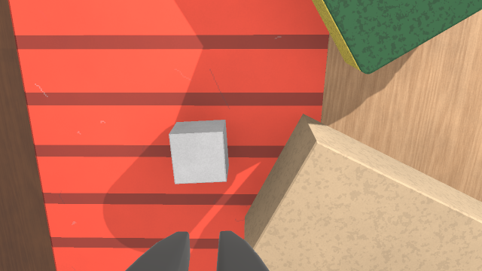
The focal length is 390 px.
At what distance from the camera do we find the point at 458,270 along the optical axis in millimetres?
204

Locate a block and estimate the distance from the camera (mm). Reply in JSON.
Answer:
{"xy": [199, 152], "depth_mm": 215}

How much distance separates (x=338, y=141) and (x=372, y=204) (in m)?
0.037

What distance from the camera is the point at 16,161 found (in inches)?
47.28

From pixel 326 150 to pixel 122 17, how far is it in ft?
0.438

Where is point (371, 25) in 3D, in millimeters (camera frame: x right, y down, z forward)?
(59, -50, 179)

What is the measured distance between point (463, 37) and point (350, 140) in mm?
84

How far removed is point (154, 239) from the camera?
26.2 centimetres

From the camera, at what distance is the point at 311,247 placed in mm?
202

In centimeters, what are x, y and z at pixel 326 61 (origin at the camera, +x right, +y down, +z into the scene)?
(4.9, -4.2, 22.3)

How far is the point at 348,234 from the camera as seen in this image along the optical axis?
0.652 feet

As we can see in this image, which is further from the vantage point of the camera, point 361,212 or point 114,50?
point 114,50

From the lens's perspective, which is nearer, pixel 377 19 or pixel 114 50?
pixel 377 19

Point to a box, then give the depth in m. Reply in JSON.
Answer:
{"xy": [358, 211], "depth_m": 0.195}

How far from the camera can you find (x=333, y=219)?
0.645ft

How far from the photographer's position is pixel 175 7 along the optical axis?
0.709 feet

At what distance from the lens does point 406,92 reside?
0.747ft
